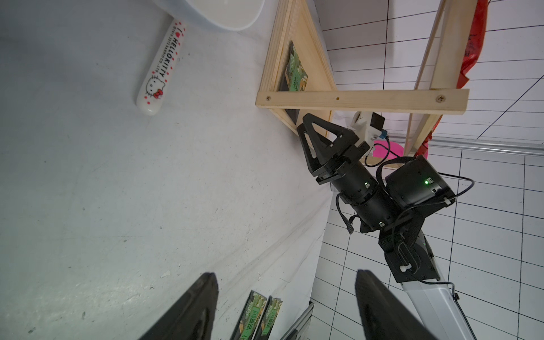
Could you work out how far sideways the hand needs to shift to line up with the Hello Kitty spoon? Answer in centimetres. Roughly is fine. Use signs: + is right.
-10
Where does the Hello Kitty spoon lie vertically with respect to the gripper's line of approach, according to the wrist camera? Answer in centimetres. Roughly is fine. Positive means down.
-8
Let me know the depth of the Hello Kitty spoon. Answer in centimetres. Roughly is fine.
16
